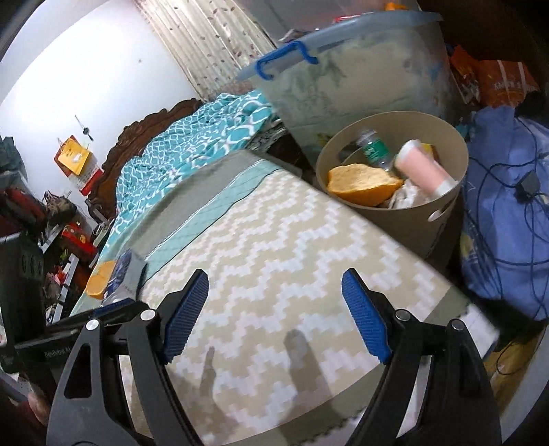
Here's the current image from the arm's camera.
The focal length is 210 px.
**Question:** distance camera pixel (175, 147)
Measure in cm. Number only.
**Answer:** 174

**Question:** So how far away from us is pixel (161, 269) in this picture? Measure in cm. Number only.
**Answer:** 30

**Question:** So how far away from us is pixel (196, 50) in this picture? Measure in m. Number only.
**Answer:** 1.40

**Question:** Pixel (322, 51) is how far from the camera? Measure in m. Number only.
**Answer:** 0.27

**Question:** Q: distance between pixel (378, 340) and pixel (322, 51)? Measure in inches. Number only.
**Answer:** 15

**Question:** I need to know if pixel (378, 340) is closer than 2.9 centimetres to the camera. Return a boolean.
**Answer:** false

